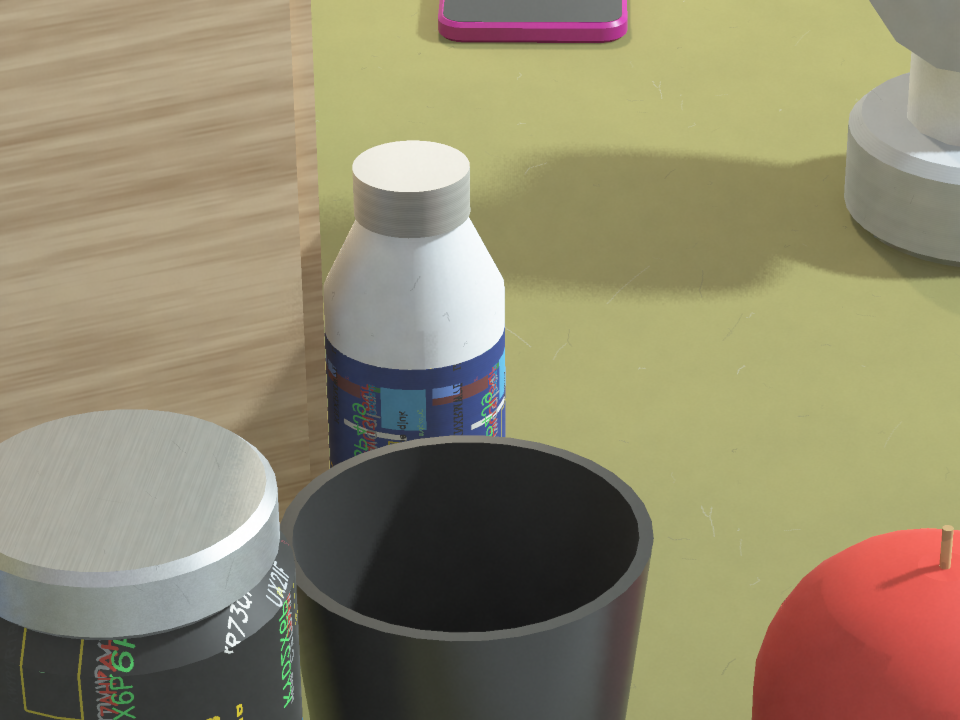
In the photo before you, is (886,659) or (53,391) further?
(53,391)

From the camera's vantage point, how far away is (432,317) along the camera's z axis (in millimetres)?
748

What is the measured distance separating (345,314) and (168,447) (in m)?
0.189

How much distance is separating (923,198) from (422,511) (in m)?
0.331

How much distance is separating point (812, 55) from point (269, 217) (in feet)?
1.334

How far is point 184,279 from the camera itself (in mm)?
729

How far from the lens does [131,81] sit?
0.698 meters

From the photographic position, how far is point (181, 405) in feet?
2.446

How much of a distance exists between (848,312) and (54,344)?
0.295 meters

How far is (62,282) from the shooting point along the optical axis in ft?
2.347

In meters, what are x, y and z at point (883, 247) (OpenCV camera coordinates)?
(0.131, -0.037, 0.956)

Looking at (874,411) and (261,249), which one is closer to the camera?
(261,249)

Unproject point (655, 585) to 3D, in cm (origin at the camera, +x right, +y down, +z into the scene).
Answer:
(4.7, 6.0, 78.8)

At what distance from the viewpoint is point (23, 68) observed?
0.685 m

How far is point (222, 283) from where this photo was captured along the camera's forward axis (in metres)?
0.734

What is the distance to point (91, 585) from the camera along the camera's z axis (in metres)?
0.532
